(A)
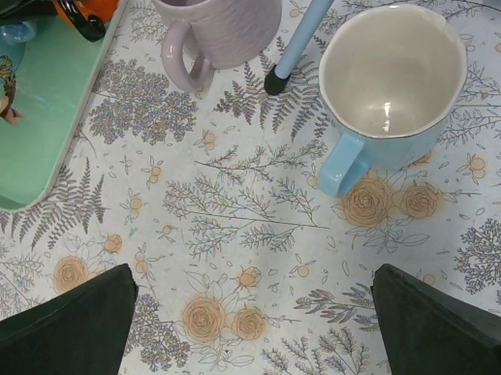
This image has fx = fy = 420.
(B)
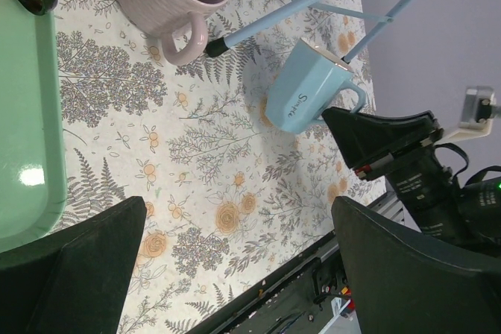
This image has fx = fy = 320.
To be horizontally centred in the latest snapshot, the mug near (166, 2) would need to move right.
